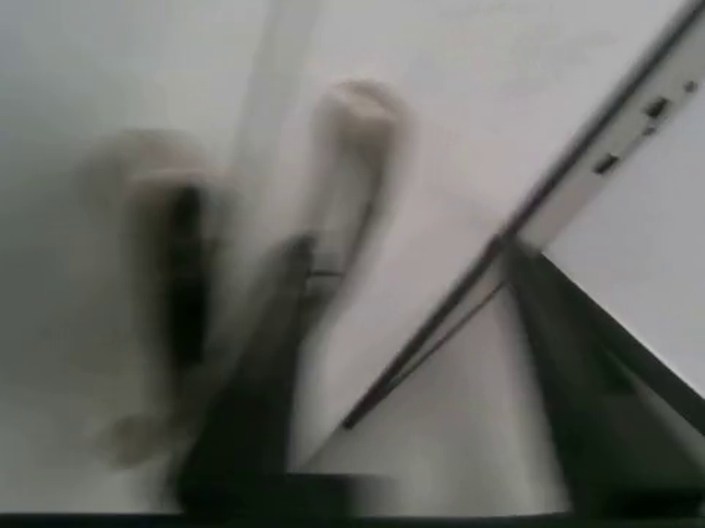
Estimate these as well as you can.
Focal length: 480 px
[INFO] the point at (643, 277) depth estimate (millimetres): 910
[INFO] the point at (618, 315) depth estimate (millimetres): 959
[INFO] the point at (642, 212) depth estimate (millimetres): 883
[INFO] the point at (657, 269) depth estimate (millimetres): 890
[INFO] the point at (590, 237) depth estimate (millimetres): 962
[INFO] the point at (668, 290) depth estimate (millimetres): 880
